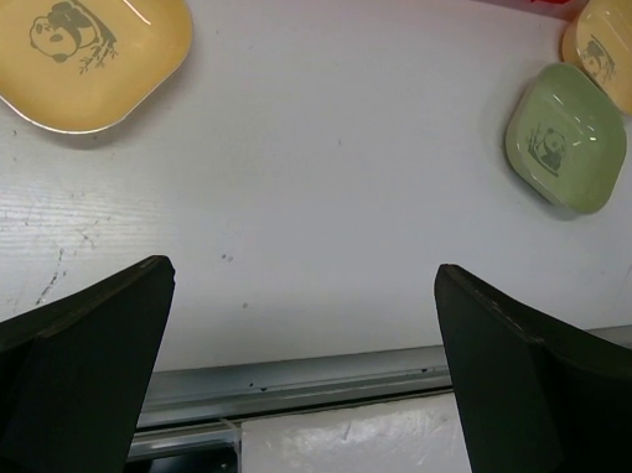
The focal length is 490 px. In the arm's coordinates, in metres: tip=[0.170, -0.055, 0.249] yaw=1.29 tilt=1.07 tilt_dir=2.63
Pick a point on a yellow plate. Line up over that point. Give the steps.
Yellow plate: at (50, 6)
Where the gripper would land: (188, 276)
Error right in the picture ≈ -0.108 m
Error up in the picture ≈ 0.191 m
Picture right, in the arm's axes = (cos(yaw), sin(yaw)) = (cos(1.29), sin(1.29)) = (0.277, 0.961)
Picture up, in the arm's axes = (-sin(yaw), cos(yaw)) = (-0.961, 0.277)
Move = error right * picture right + error up * picture up = -0.108 * (0.277, 0.961) + 0.191 * (-0.961, 0.277) = (-0.213, -0.051) m
New position = tip + move = (0.170, -0.055) + (-0.213, -0.051) = (-0.043, -0.106) m
Distance to move = sqrt((-0.213)^2 + (-0.051)^2) = 0.219 m
Lined up before the move (within 0.02 m)? 0.219 >= 0.02, so no
